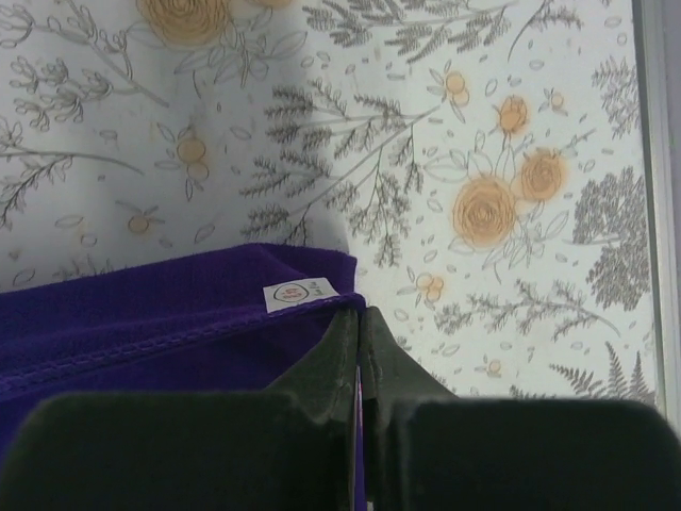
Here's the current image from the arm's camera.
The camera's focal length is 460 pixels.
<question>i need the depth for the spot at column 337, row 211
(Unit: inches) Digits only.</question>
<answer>9.4</answer>
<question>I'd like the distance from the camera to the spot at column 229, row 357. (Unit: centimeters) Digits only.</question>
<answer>19.4</answer>
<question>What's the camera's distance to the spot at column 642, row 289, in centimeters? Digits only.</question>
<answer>28.9</answer>
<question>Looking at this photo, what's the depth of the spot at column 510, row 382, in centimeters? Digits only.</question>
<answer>27.7</answer>
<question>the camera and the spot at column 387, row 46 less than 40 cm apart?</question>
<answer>yes</answer>
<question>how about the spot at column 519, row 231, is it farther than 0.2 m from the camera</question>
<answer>yes</answer>
